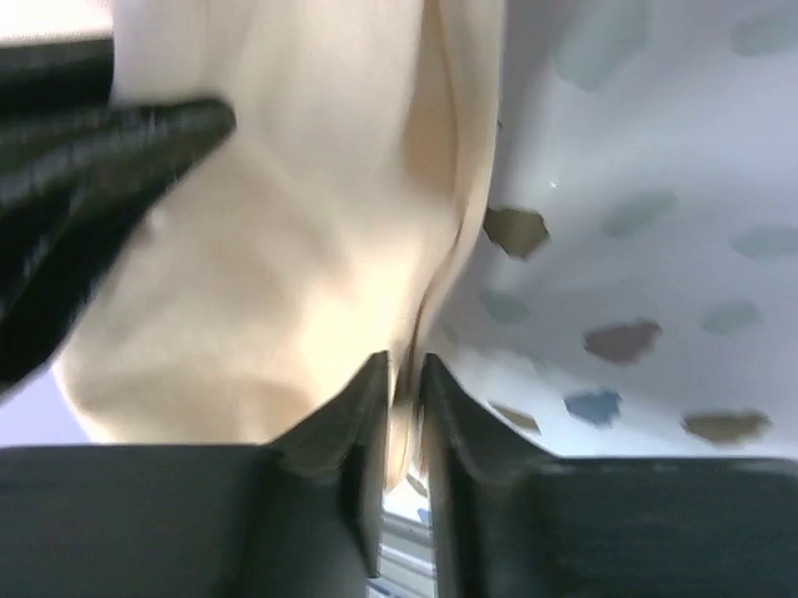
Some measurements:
the cloth seen at 306,254 along-axis offset from the fingertips: 24 millimeters.
the cloth seen at 306,254 left/right of gripper: Left.
